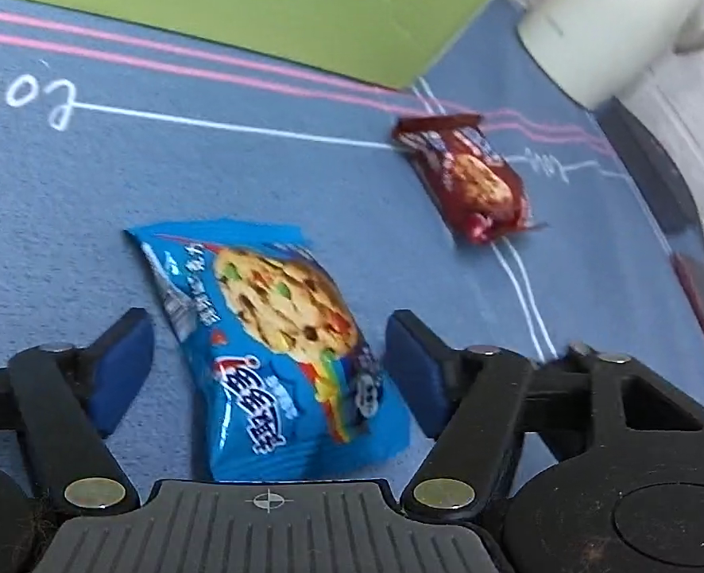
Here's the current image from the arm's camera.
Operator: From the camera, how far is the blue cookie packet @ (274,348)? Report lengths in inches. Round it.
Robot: Looks like 6 inches.
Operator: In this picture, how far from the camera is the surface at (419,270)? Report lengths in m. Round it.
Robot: Close to 0.27 metres.
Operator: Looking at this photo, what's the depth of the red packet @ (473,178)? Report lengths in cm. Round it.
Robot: Its depth is about 29 centimetres.
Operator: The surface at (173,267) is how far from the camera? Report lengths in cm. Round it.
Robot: Estimated at 16 centimetres.
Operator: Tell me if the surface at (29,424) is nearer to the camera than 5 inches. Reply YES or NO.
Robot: YES.
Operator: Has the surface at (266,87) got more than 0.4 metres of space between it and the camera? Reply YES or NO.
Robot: NO.
